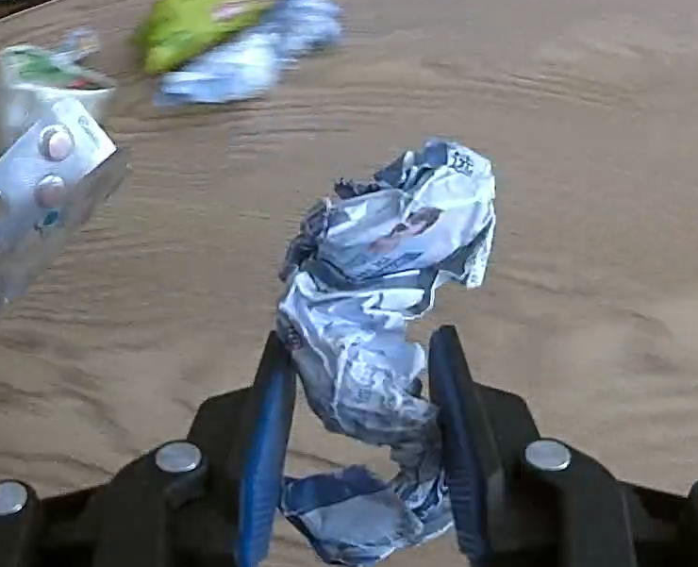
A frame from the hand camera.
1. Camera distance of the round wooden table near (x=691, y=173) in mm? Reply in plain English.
Seen from the camera, the round wooden table near (x=691, y=173) lies at a depth of 226mm.
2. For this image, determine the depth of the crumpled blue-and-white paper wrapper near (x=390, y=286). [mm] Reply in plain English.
The range from the camera to the crumpled blue-and-white paper wrapper near (x=390, y=286) is 117mm.
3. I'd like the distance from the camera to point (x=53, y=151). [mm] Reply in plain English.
Point (x=53, y=151) appears at a camera distance of 160mm.
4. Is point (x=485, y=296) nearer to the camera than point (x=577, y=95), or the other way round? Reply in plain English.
Between point (x=577, y=95) and point (x=485, y=296), the one closer to the camera is point (x=485, y=296).
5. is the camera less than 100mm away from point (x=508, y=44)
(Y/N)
N.
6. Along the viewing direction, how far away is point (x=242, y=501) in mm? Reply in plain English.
The camera is separated from point (x=242, y=501) by 78mm.
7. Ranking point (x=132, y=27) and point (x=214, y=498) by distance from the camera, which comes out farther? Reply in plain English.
Between point (x=132, y=27) and point (x=214, y=498), the more distant from the lens is point (x=132, y=27).
